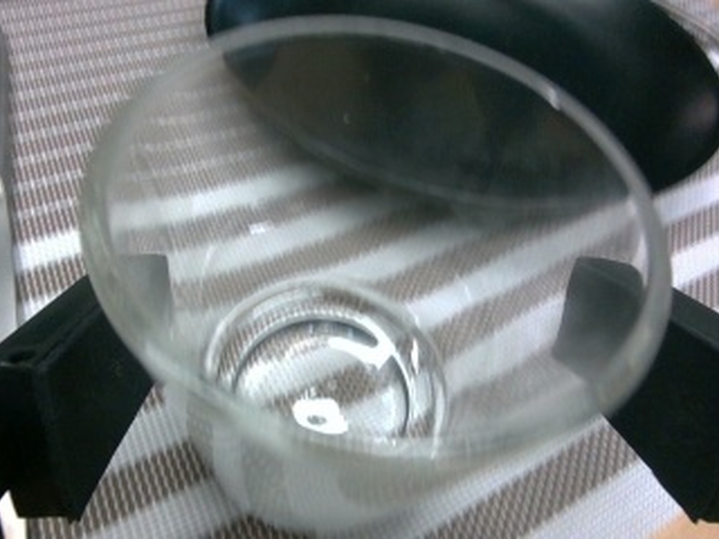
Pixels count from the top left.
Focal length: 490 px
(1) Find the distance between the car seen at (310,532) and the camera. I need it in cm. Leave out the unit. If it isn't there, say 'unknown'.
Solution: unknown
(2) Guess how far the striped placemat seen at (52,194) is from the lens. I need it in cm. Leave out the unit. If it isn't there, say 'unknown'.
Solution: 15.5
